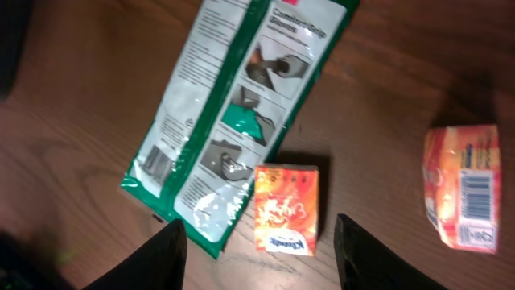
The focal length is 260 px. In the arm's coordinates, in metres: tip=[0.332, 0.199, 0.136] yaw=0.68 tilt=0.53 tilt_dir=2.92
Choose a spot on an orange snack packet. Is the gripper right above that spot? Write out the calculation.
Orange snack packet: pixel (286, 184)
Where the gripper would land: (307, 185)
Gap right in the image ≈ -0.016 m
Gap up in the image ≈ 0.000 m
Image right, in the arm's axes = (cos(yaw), sin(yaw)) = (cos(0.68), sin(0.68)) = (0.778, 0.629)
Image up, in the arm's axes = (-sin(yaw), cos(yaw)) = (-0.629, 0.778)
Move = gap right × image right + gap up × image up = -0.016 × (0.778, 0.629) + 0.000 × (-0.629, 0.778) = (-0.012, -0.010) m
Target = tip + move = (0.332, 0.199) + (-0.012, -0.010) = (0.320, 0.189) m
Distance to move = √((-0.012)² + (-0.010)²) = 0.016 m
Lined up (within 0.02 m)? 0.016 < 0.02, so yes
